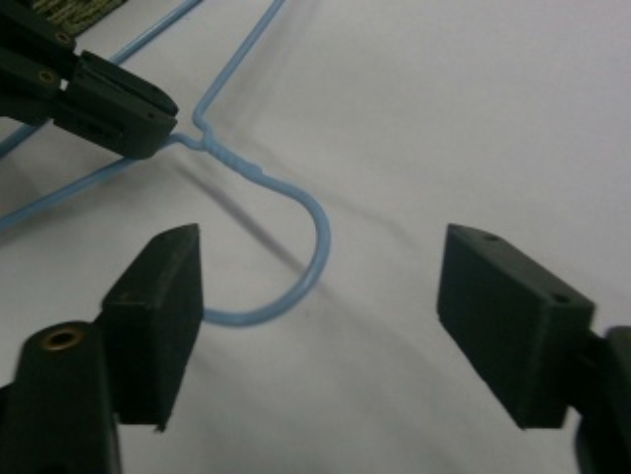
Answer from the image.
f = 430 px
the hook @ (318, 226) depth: 0.178 meters
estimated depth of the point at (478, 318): 0.090 meters
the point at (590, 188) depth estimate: 0.171 meters
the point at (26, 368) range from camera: 0.055 meters
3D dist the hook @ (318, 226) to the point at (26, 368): 0.132 meters
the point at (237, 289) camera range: 0.171 meters
